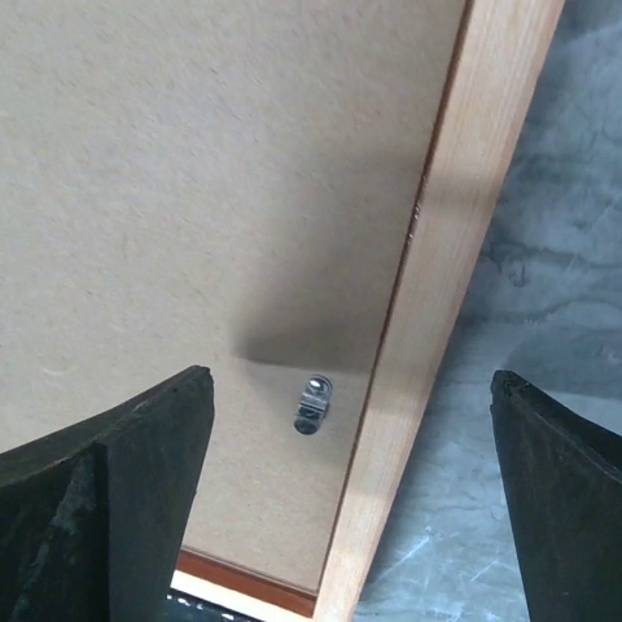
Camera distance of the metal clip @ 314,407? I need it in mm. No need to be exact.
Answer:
That's 165 millimeters.
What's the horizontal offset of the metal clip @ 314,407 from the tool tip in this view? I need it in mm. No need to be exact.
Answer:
It comes to 11 millimeters left.
